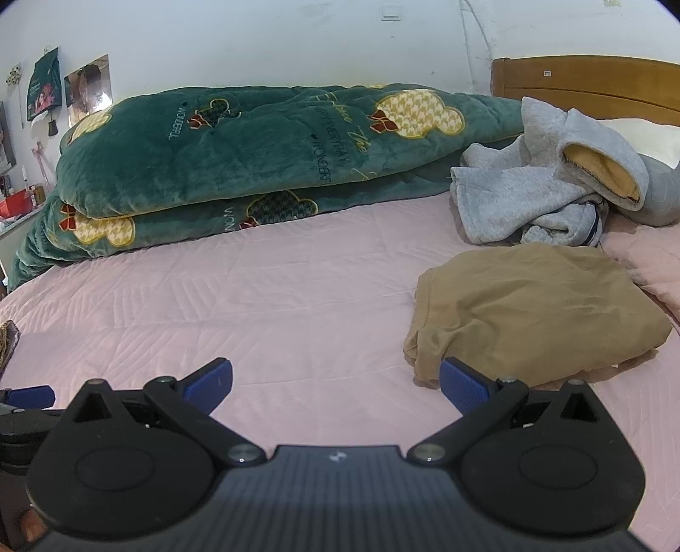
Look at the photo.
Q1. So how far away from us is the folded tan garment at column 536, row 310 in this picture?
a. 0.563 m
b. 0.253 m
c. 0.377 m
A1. b.

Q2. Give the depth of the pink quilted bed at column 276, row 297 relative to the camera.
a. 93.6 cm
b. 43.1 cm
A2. b.

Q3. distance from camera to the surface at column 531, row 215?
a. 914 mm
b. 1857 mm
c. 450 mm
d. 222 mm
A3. c.

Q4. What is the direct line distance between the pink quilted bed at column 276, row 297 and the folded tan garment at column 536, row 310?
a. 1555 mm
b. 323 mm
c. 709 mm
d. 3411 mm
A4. b.

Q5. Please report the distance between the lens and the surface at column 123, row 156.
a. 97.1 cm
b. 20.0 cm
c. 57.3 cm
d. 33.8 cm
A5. c.

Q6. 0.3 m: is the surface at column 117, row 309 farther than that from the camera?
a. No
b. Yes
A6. b.

